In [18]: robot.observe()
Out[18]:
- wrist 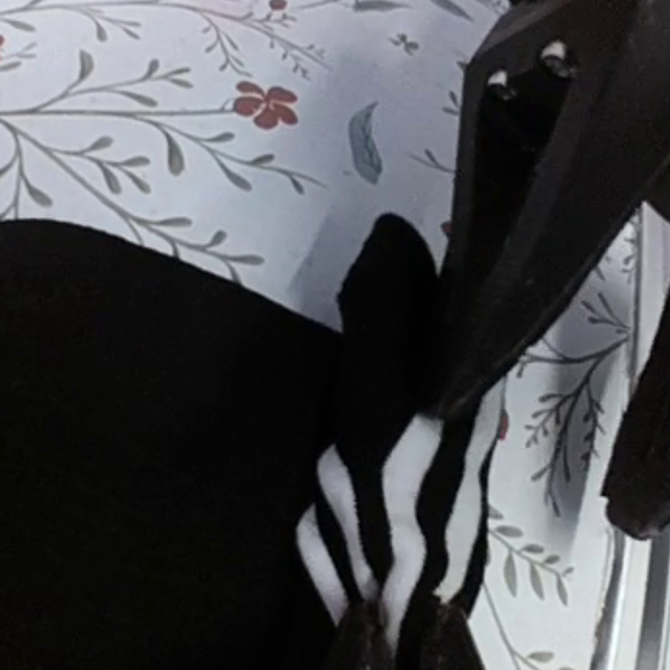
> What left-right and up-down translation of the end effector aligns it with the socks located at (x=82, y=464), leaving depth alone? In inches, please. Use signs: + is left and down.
+1.9, -1.0
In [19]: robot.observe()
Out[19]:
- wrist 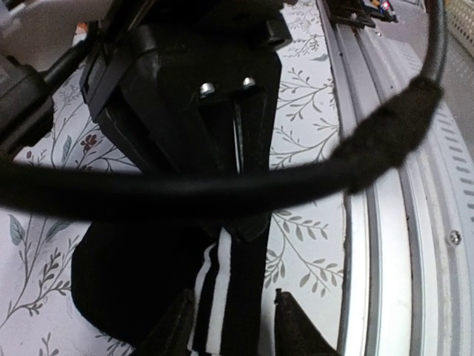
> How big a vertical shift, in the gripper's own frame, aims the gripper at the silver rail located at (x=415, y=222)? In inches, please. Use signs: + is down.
-0.2
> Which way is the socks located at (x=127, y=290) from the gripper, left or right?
left
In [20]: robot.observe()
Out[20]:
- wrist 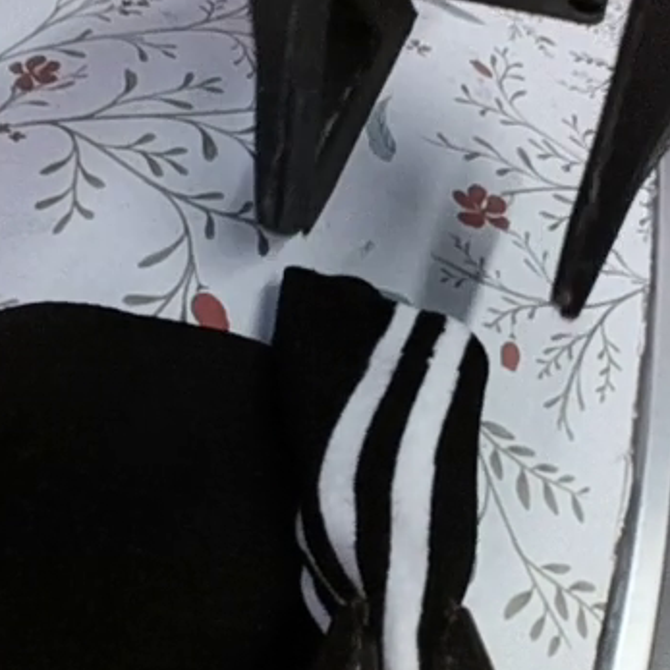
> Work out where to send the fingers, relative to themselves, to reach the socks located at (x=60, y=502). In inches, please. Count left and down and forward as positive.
+2.2, -0.7, +0.3
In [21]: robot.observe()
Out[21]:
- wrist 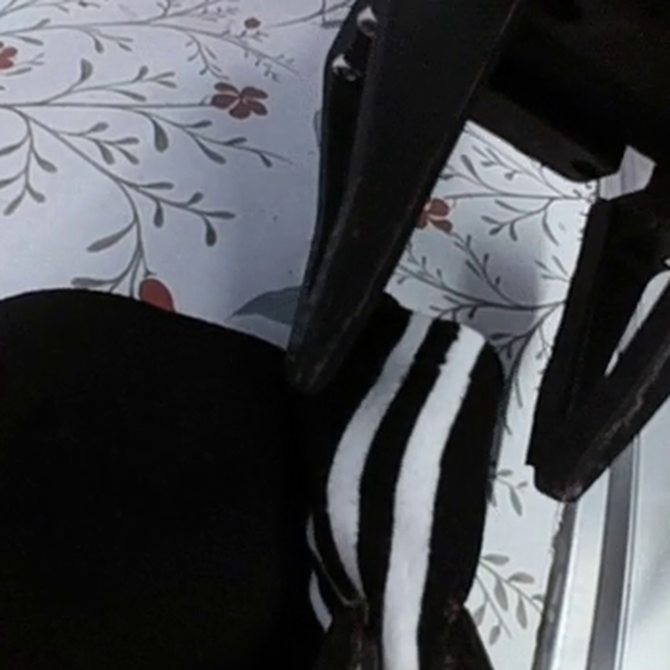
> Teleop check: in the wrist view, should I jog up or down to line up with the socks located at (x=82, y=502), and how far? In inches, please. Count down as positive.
-0.7
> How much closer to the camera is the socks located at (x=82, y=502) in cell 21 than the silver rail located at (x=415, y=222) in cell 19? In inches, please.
1.3
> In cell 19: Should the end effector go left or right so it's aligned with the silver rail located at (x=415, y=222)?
right
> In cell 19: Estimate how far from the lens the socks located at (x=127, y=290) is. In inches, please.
4.4
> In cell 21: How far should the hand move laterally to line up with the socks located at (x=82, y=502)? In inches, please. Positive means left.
+2.0
